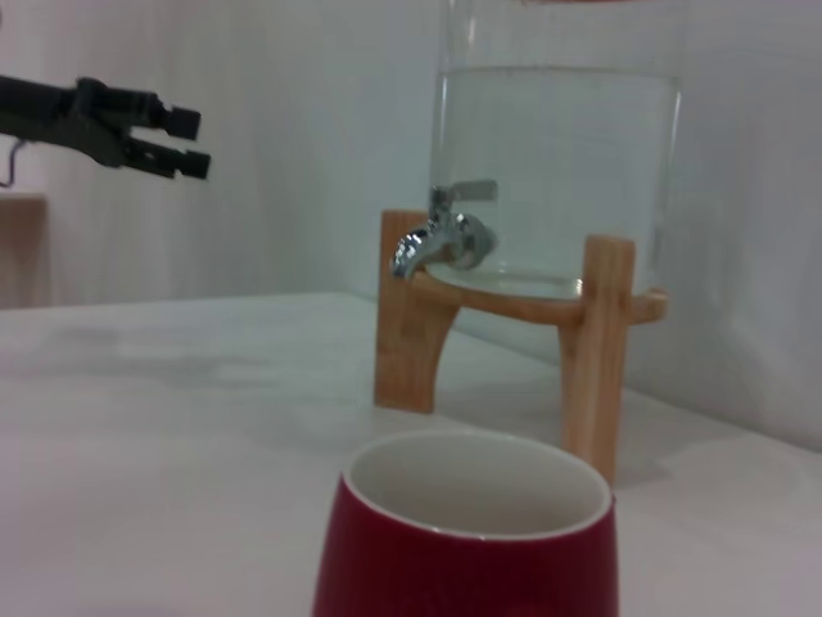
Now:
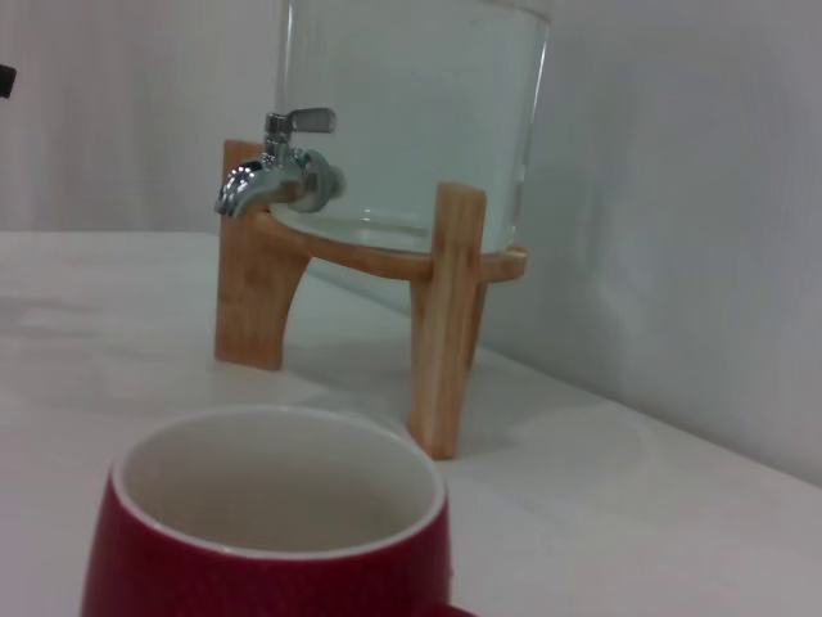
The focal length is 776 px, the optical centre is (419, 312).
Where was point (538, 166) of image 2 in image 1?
[665, 211]
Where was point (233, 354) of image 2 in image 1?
[390, 399]
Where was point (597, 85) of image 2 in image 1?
[720, 133]
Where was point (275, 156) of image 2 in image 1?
[438, 222]
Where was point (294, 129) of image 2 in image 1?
[457, 198]
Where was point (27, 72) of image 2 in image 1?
hidden
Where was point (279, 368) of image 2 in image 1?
[432, 411]
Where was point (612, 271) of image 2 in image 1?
[747, 308]
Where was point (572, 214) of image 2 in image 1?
[702, 254]
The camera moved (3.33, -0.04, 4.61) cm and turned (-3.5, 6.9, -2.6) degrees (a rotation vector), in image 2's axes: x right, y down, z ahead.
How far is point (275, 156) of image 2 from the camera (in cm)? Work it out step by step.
Match in image 1: (438, 222)
Lens distortion: small
With the camera's turn undone = (438, 222) rotated by (3.5, -6.9, 2.6) degrees = (349, 172)
Parallax in x = 349 - 275 = 74 px
Pixels from centre = 349 - 419 = -70 px
Depth = (focal length × move right - pixels from centre × move ahead) / parallax = (776 × 3.33 - (-70) × 4.61) / 74 = (2584.08 - (-322.7)) / 74 = 2906.78 / 74 = 39.3 cm
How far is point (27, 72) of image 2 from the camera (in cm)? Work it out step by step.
Match in image 1: hidden, so can't triangulate
Depth ≈ 127.8 cm
